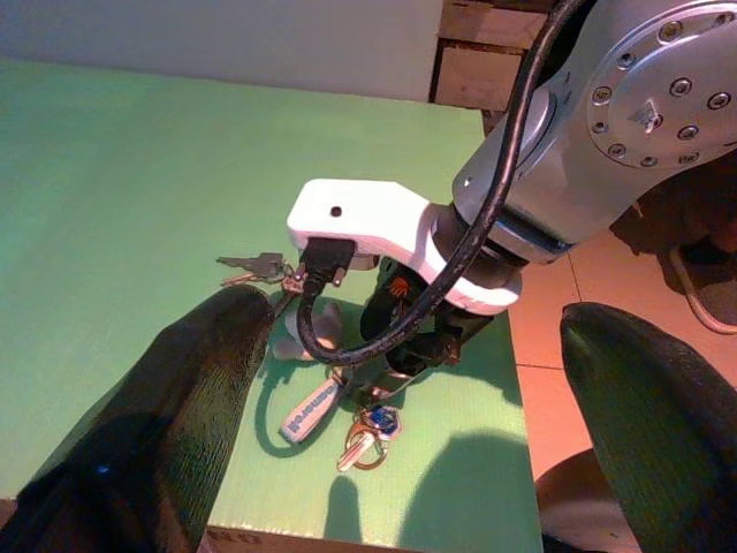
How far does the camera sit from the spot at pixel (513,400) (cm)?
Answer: The camera sees the spot at pixel (513,400) at a depth of 29.5 centimeters.
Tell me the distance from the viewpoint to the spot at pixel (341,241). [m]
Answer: The spot at pixel (341,241) lies at roughly 0.202 meters from the camera.
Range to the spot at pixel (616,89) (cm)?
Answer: From the viewpoint of this photo, the spot at pixel (616,89) is 13.8 centimeters away.
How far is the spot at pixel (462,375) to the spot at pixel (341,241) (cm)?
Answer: Straight-line distance, the spot at pixel (462,375) to the spot at pixel (341,241): 14.6 centimeters.
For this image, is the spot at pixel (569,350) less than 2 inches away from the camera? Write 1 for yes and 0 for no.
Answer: 0
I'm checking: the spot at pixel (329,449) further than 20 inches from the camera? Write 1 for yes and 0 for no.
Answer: 0
